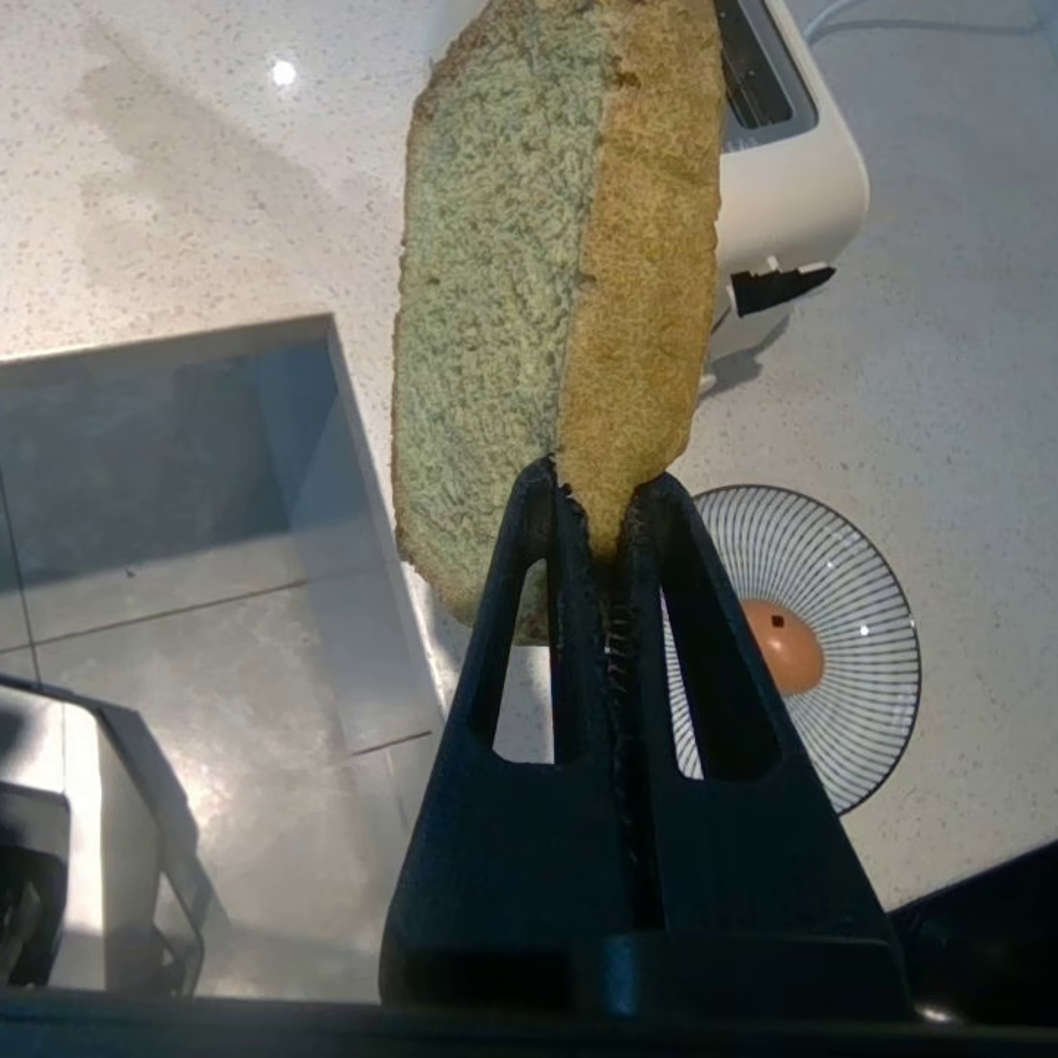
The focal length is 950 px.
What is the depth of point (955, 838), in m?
0.541
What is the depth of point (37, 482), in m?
1.290
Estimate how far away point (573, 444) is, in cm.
12.6
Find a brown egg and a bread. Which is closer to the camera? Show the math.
Brown egg: at (789, 644), depth ~ 48.3 cm
Bread: at (562, 203), depth ~ 12.7 cm
Depths: 12.7 < 48.3
Answer: bread
